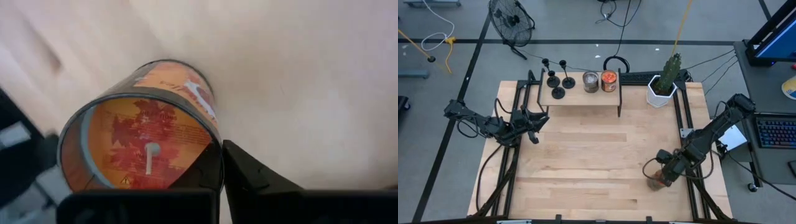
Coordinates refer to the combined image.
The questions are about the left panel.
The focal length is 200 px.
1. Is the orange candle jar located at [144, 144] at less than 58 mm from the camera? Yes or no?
no
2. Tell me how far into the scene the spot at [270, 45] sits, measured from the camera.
It's about 14.8 cm away.
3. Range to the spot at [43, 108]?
24.0 cm, roughly.
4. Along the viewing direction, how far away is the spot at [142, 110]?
11.6 cm from the camera.
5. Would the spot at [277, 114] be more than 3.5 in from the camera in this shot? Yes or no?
yes
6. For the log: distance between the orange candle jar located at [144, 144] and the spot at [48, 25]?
I'd say 17.8 cm.
